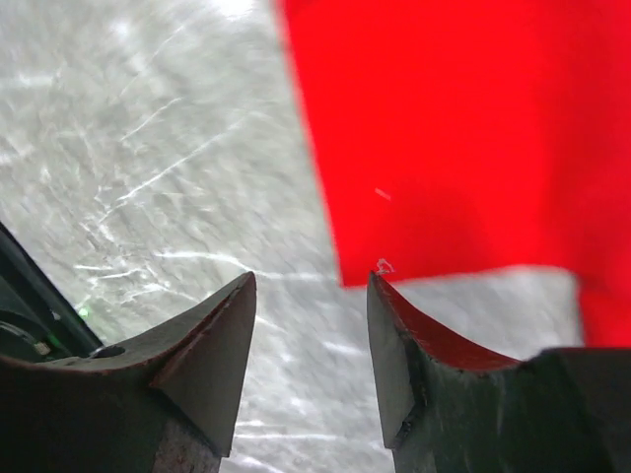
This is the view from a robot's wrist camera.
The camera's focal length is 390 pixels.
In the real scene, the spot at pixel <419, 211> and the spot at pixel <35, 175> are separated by 195 mm, point to point.
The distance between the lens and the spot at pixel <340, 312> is 204 mm.
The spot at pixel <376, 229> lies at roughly 179 mm from the camera.
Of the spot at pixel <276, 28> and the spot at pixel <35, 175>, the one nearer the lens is the spot at pixel <276, 28>.
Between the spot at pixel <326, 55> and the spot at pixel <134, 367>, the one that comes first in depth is the spot at pixel <134, 367>.
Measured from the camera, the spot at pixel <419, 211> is 171 mm away.
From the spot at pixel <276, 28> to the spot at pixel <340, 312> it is 136 mm.
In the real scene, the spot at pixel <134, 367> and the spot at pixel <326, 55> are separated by 131 mm, point to point.
